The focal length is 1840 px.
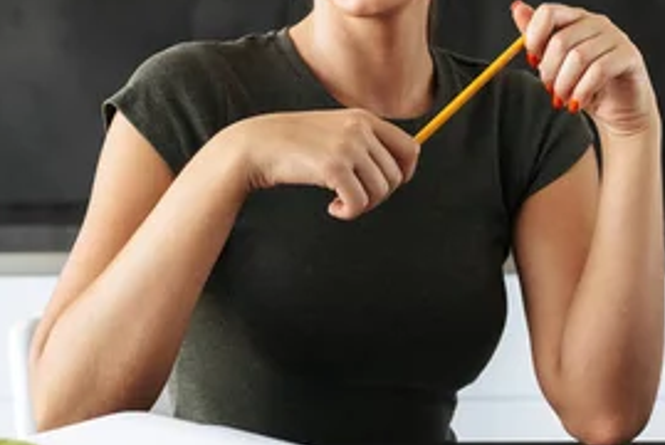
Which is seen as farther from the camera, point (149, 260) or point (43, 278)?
point (43, 278)

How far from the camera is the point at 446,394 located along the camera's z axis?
1.76m

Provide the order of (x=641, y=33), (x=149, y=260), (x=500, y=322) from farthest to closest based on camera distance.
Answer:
(x=641, y=33)
(x=500, y=322)
(x=149, y=260)

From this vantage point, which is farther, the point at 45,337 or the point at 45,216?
the point at 45,216

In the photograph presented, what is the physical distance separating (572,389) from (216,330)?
0.33 metres

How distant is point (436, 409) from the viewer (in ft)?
5.74

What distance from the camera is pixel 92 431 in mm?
1298

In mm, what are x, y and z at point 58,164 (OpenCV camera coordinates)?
(-530, -112, 3533)

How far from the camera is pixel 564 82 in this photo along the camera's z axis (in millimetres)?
1426

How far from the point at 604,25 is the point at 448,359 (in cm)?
42

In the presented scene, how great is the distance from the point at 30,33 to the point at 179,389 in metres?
1.89

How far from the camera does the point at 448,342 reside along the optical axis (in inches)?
68.2

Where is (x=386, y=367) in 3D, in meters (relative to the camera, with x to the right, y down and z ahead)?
(0.05, 0.13, 1.71)

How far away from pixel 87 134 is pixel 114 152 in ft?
6.21

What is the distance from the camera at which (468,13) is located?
11.6 feet

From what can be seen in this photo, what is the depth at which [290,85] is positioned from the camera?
1784mm

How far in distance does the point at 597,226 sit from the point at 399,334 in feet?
0.68

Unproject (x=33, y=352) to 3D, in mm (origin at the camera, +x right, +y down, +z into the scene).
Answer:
(-264, 115, 1621)

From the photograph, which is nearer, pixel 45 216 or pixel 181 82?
pixel 181 82

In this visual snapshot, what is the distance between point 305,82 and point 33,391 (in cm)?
42

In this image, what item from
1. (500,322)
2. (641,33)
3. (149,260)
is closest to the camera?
(149,260)

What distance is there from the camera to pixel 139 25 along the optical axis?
353 centimetres

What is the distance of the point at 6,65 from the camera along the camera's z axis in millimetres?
3519
